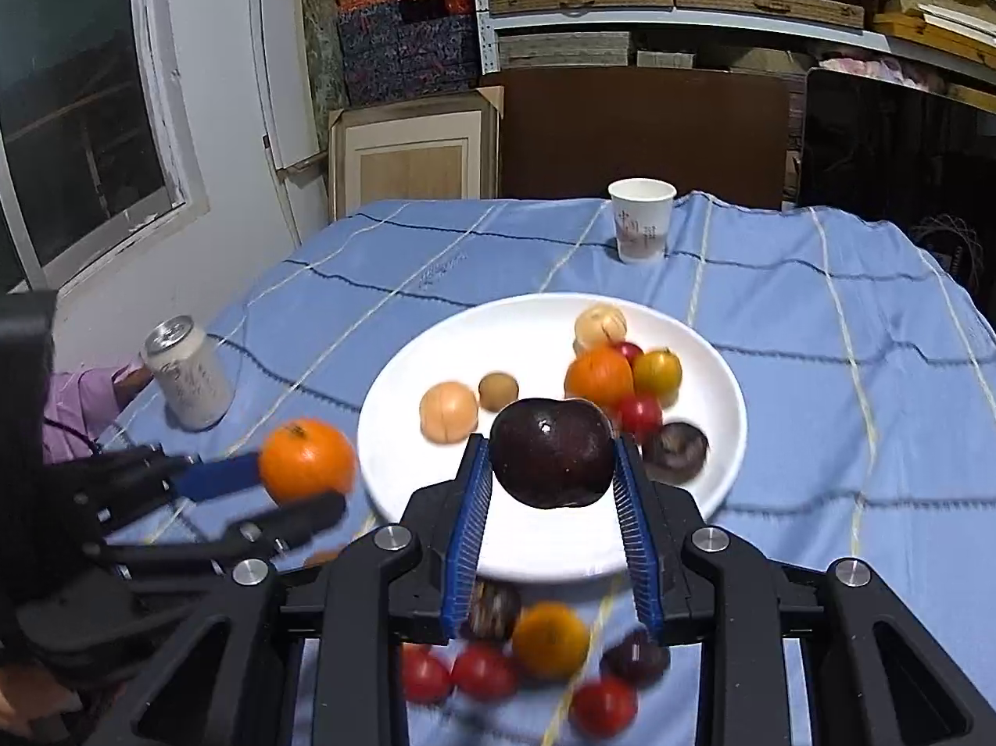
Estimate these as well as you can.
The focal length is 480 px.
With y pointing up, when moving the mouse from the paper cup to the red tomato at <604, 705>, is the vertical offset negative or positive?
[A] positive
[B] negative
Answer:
B
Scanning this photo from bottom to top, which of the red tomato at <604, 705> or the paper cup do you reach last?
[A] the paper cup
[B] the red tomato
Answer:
A
